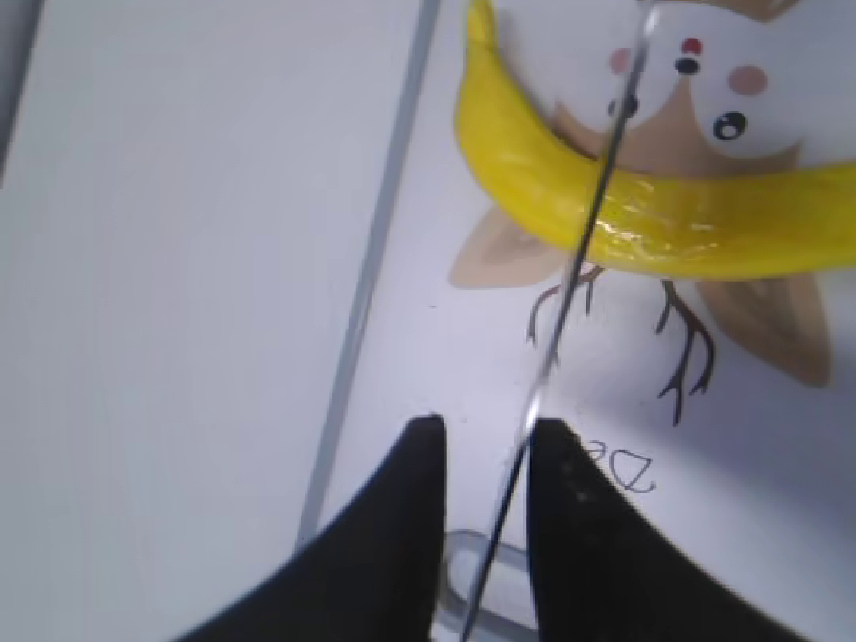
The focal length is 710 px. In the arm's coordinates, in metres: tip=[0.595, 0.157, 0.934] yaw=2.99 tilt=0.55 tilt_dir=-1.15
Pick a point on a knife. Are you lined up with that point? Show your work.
Knife: at (585, 233)
Where the gripper would land: (609, 407)
Error right in the picture ~ -0.003 m
Error up in the picture ~ 0.059 m
Picture right, in the arm's axes = (cos(yaw), sin(yaw)) = (cos(2.99), sin(2.99)) = (-0.989, 0.151)
Picture up, in the arm's axes = (-sin(yaw), cos(yaw)) = (-0.151, -0.989)
Move = error right * picture right + error up * picture up = -0.003 * (-0.989, 0.151) + 0.059 * (-0.151, -0.989) = (-0.006, -0.059) m
Goal = tip + move = (0.595, 0.157) + (-0.006, -0.059) = (0.589, 0.098) m
Length of the move = sqrt((-0.006)**2 + (-0.059)**2) = 0.059 m
Lined up (within 0.02 m)? 0.059 >= 0.02, so no
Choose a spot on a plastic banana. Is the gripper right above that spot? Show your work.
Plastic banana: at (656, 205)
Where the gripper would land: (609, 407)
Error right in the picture ~ 0.020 m
Error up in the picture ~ 0.067 m
Picture right, in the arm's axes = (cos(yaw), sin(yaw)) = (cos(2.99), sin(2.99)) = (-0.989, 0.151)
Picture up, in the arm's axes = (-sin(yaw), cos(yaw)) = (-0.151, -0.989)
Move = error right * picture right + error up * picture up = 0.020 * (-0.989, 0.151) + 0.067 * (-0.151, -0.989) = (-0.030, -0.063) m
Goal = tip + move = (0.595, 0.157) + (-0.030, -0.063) = (0.565, 0.094) m
Length of the move = sqrt((-0.030)**2 + (-0.063)**2) = 0.070 m
Lined up (within 0.02 m)? 0.070 >= 0.02, so no
